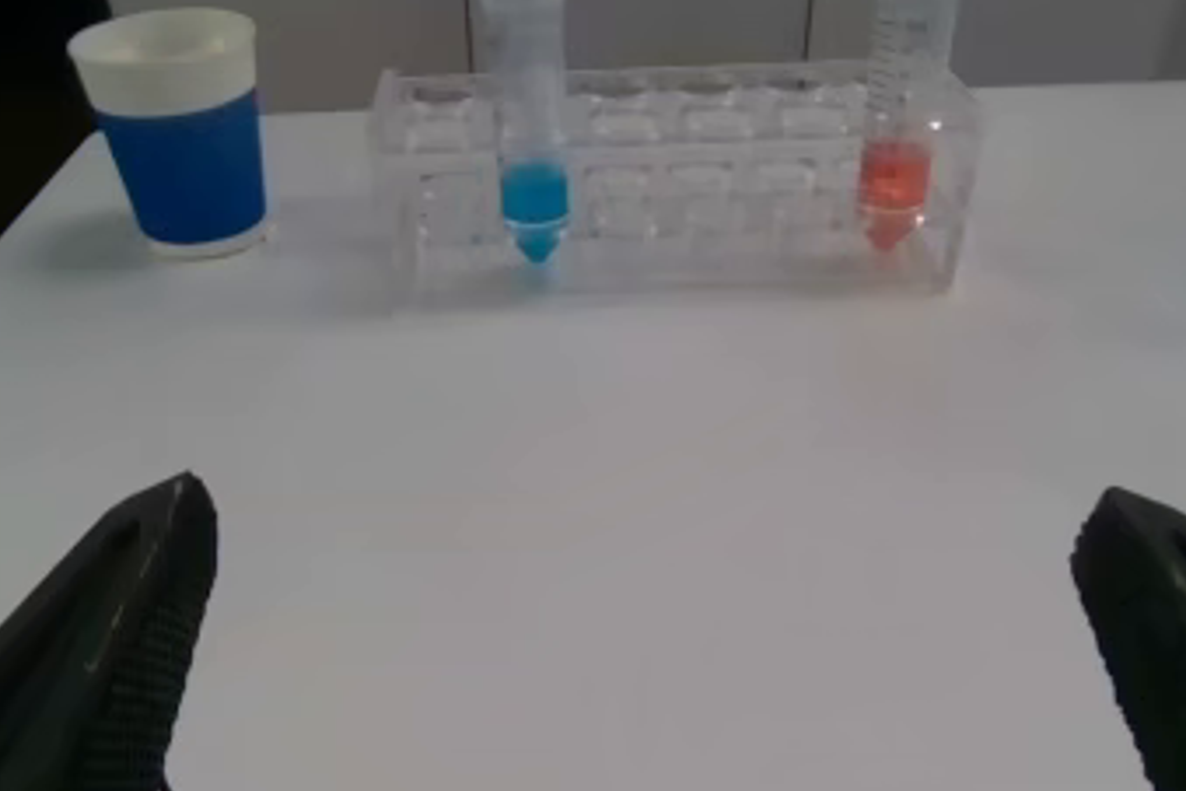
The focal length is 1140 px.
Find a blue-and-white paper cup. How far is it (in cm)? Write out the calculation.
Pixel: (183, 176)
Endpoints: (160, 13), (176, 254)
Apparent size = √((176 - 160)² + (254 - 13)²) = 242 px
True size ≈ 10.5 cm
Distance from the camera = focal length × true size / apparent size = 1140 × 10.5 / 242 = 49.5 cm
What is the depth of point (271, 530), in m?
0.367
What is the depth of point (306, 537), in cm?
36.3
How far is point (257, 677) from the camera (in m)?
0.317
